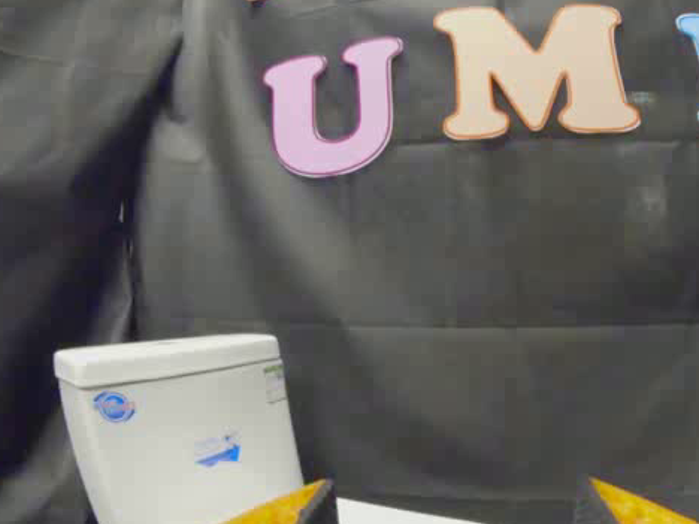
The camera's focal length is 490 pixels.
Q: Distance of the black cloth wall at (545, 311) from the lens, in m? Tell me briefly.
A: That's 0.802 m.
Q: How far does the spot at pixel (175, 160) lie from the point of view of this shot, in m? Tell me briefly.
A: I'd estimate 1.055 m.
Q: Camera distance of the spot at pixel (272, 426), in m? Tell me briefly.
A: The spot at pixel (272, 426) sits about 0.730 m away.
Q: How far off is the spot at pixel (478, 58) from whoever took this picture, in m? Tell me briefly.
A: It's roughly 0.818 m from the lens.
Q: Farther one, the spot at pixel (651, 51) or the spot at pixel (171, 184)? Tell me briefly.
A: The spot at pixel (171, 184) sits farther back.
